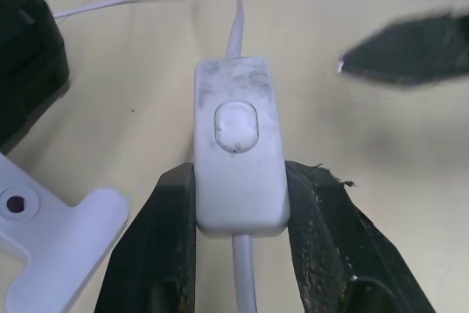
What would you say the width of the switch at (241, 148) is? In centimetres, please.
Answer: 1.2 centimetres.
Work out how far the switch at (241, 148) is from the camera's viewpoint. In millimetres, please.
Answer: 91 millimetres.
